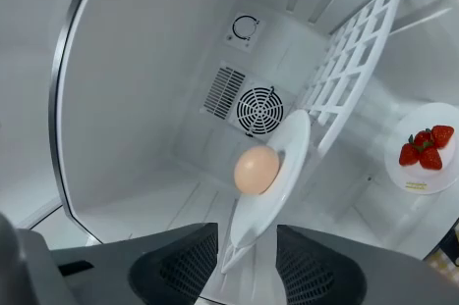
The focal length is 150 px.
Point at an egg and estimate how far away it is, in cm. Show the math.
Pixel: (256, 169)
Endpoints: (257, 146), (257, 193)
Size in pixels = 193 − 146 = 47 px
Actual size ≈ 4.4 cm
Distance = focal length × actual size / size in pixels = 150 × 4.4 / 47 = 14.0 cm
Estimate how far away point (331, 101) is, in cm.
11.1
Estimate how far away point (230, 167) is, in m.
0.295
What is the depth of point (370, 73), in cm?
7.8
